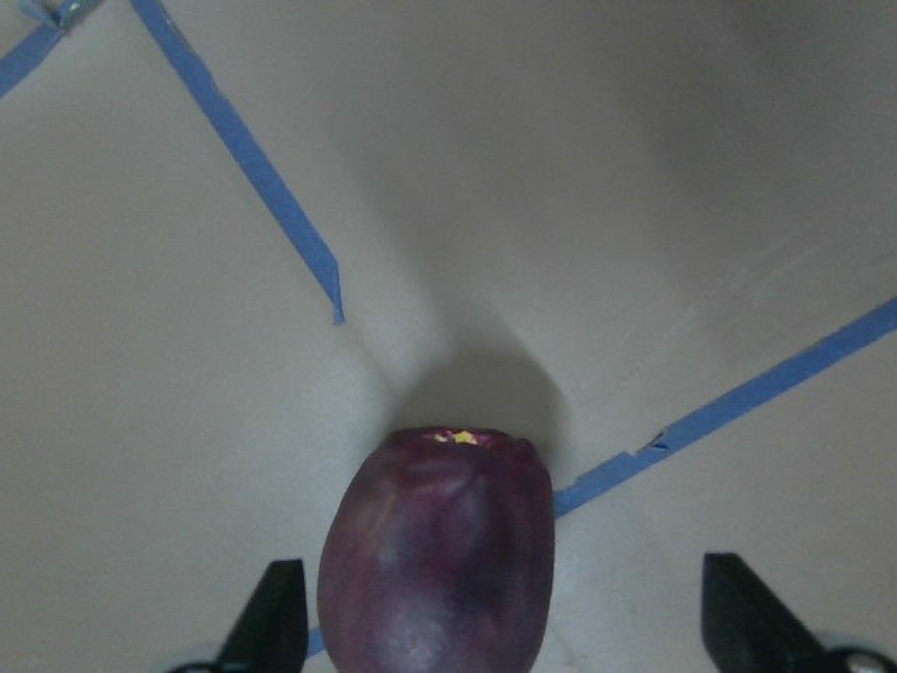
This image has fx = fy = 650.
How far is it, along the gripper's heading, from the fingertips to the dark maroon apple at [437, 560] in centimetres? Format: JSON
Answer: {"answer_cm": 3.0}
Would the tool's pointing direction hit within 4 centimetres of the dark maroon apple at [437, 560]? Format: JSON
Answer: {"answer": true}
